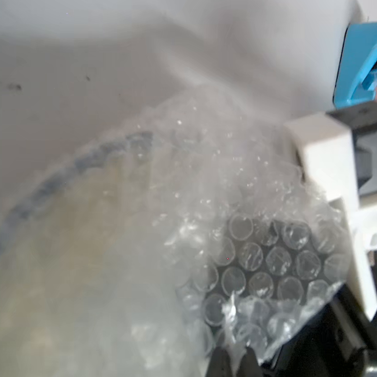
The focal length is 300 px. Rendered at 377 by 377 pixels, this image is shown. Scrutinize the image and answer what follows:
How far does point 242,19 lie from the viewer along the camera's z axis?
7.59 inches

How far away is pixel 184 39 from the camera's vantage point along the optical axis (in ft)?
0.535

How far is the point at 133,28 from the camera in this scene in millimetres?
143

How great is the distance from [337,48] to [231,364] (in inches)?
13.06

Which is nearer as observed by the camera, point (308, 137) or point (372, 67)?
point (308, 137)

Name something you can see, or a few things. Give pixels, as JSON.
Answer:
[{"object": "bubble wrap", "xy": [249, 259]}]

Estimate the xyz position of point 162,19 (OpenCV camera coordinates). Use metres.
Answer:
(-0.012, -0.078, 0.152)

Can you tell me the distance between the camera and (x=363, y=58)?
0.314m

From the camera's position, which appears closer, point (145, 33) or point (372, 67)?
point (145, 33)

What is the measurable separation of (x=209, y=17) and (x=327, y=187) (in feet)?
0.386

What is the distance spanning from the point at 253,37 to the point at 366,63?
192 millimetres

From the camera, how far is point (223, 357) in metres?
0.085

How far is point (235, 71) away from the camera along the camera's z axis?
19.5 cm

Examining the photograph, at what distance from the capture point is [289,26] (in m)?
0.232

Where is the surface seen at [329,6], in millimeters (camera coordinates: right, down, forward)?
(140, -168, 283)

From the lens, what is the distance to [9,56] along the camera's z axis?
11.4 centimetres
